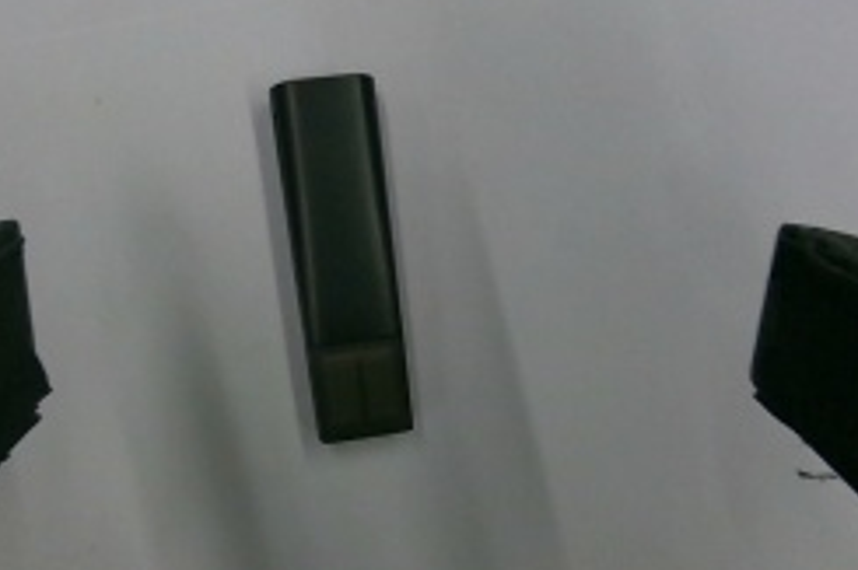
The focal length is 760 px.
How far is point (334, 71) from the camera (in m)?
0.141
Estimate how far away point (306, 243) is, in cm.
13.1
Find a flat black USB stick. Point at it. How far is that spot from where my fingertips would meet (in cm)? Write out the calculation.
Where the fingertips would meet: pixel (388, 245), depth ≈ 11.2 cm
Flat black USB stick: pixel (341, 257), depth ≈ 13.0 cm
Ahead = object depth − fingertip depth = 13.0 − 11.2 = 1.8 cm
Right of the fingertips ≈ -0.6 cm
Down from the fingertips ≈ 0.3 cm
Distance = √(ahead² + right² + down²) = √(1.8² + (-0.6)² + 0.3²) = 1.9 cm
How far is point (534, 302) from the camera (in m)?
0.139
